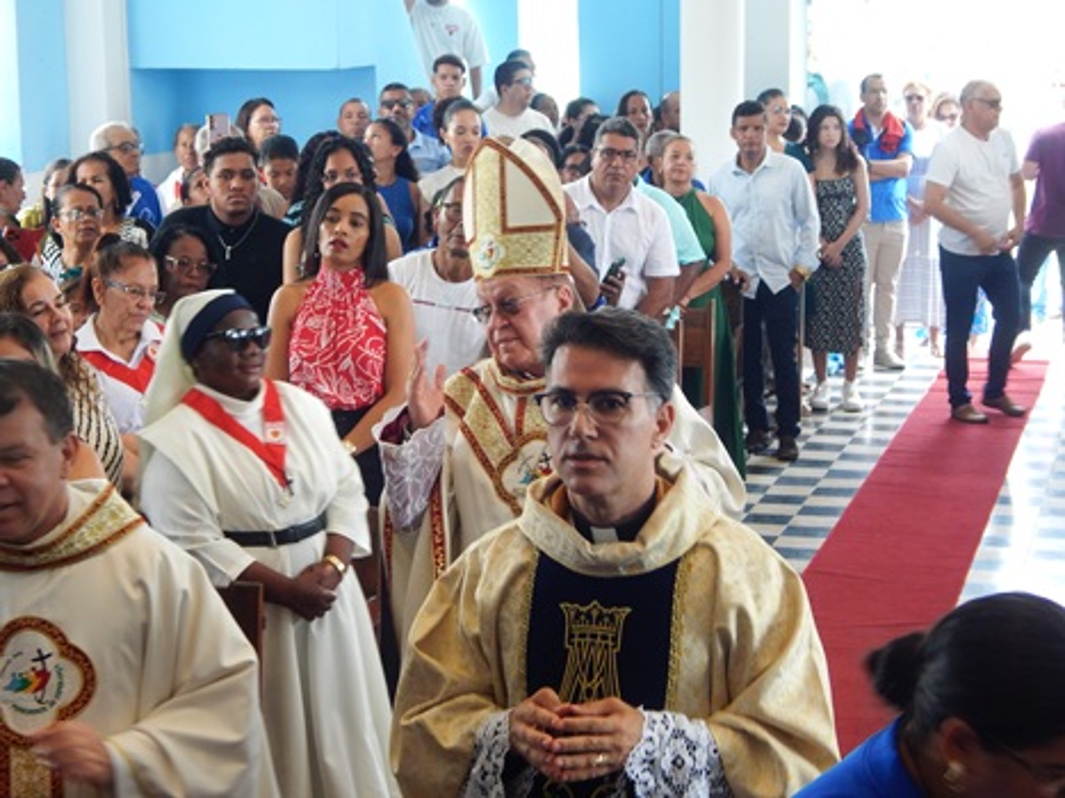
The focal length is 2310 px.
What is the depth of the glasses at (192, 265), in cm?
710.0
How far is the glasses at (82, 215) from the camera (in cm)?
800.0
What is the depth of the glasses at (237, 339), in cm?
485.0
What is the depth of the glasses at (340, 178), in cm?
850.0
